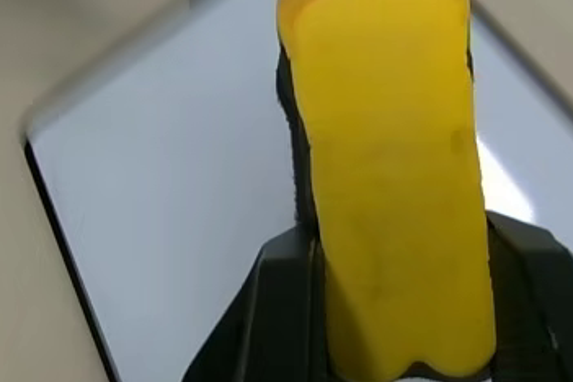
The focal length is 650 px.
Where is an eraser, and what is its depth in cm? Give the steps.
Location: (389, 183)
Edge pixels: (310, 187), (481, 172)
Apparent size = √((481 - 310)² + (187 - 172)²) = 172 px
Actual size ≈ 2.3 cm
Distance from the camera = focal length × actual size / apparent size = 650 × 2.3 / 172 = 8.7 cm
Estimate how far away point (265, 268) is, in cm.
7.9
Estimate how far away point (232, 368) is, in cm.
6.7
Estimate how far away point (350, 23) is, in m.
0.087
